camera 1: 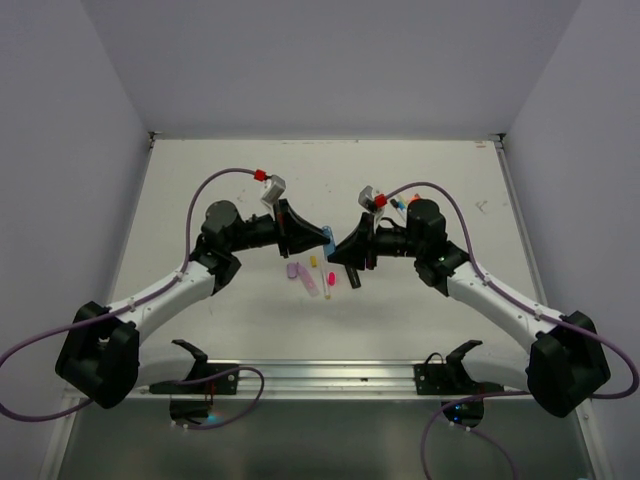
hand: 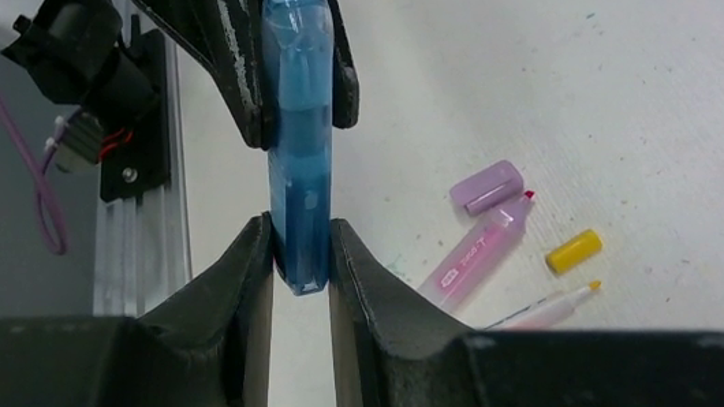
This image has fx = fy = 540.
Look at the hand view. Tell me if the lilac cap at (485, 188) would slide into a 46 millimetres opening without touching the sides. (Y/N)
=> Y
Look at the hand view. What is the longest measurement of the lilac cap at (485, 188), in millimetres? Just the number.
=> 44
